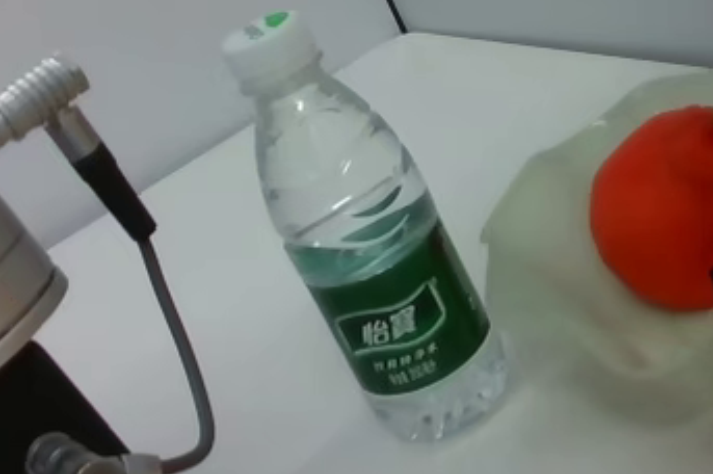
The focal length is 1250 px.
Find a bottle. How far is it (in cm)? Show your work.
Pixel: (350, 208)
Edges: (258, 22), (461, 427)
Size in the image = √((461 - 258)² + (427 - 22)²) = 453 px
Real size ≈ 17.7 cm
Depth = focal length · real size / size in the image = 1250 · 17.7 / 453 = 48.8 cm
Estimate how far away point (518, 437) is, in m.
0.486
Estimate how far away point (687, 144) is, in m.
0.490
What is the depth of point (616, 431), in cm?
46.6
